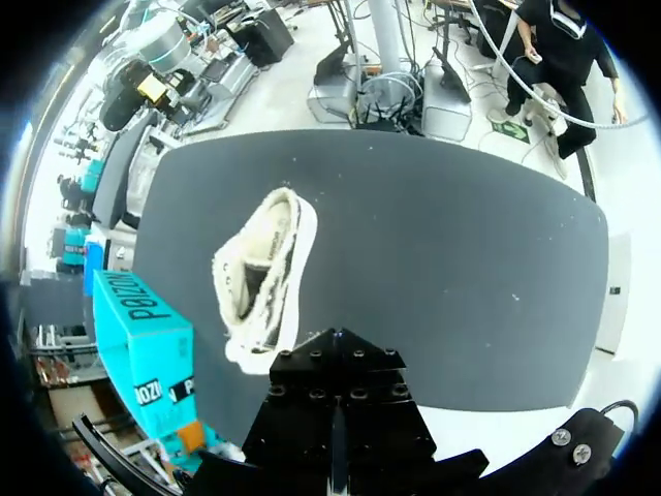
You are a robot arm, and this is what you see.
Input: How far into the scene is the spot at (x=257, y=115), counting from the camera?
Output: It's 1.370 m away.
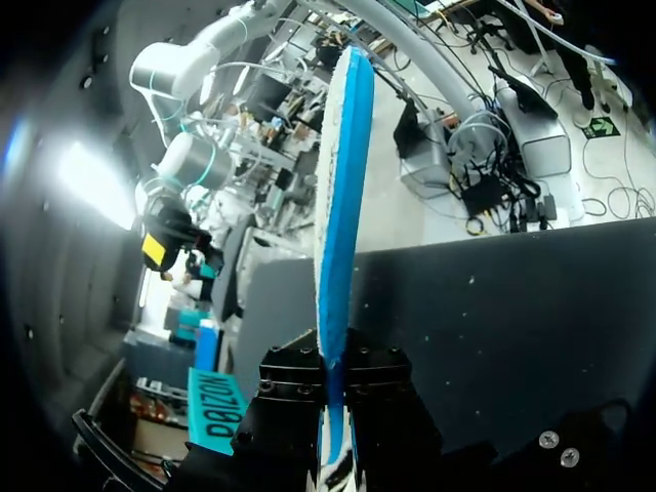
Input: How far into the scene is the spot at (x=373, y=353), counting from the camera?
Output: It's 0.083 m away.
